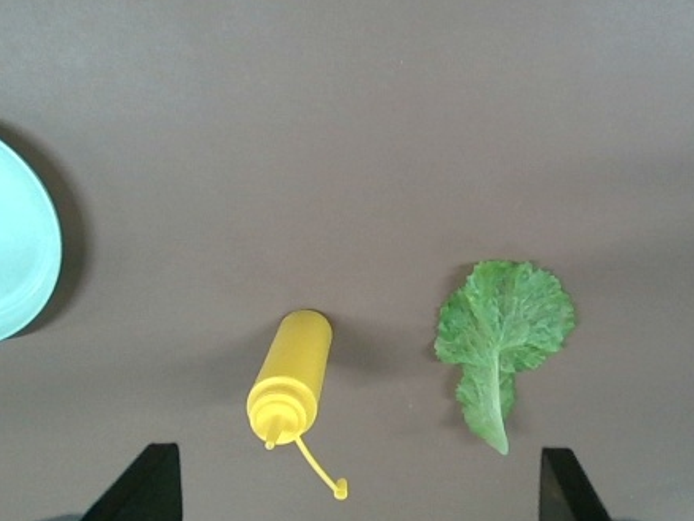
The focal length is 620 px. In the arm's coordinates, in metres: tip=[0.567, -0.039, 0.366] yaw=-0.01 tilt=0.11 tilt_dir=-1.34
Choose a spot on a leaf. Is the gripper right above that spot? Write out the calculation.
Leaf: at (509, 319)
Going straight down, the gripper lands at: (377, 212)
Offset right in the image ≈ 0.112 m
Offset up in the image ≈ -0.092 m
Image right, in the arm's axes = (cos(yaw), sin(yaw)) = (cos(-0.01), sin(-0.01)) = (1.000, -0.010)
Image up, in the arm's axes = (-sin(yaw), cos(yaw)) = (0.010, 1.000)
Move = offset right · image right + offset up · image up = 0.112 · (1.000, -0.010) + (-0.092) · (0.010, 1.000) = (0.111, -0.093) m
New position = tip + move = (0.567, -0.039) + (0.111, -0.093) = (0.678, -0.132) m
Distance to move = √(0.111² + (-0.093)²) = 0.145 m
Lined up (within 0.02 m)? 0.145 ≥ 0.02, so no
